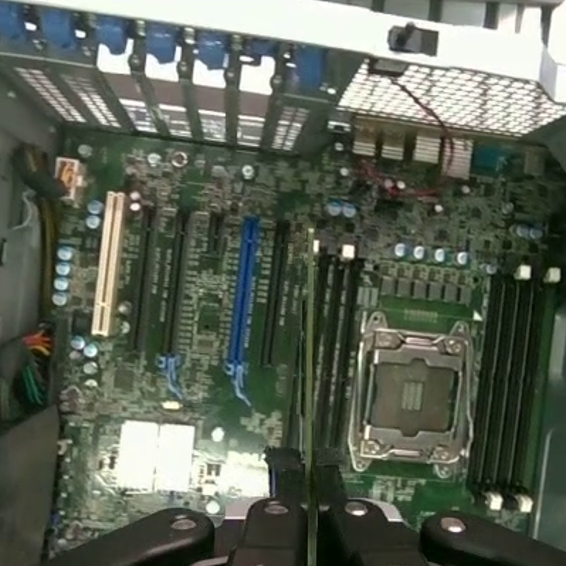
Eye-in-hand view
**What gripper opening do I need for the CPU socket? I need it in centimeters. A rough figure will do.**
Roughly 8 centimeters.

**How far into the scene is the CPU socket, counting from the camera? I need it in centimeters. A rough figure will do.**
Roughly 36 centimeters.

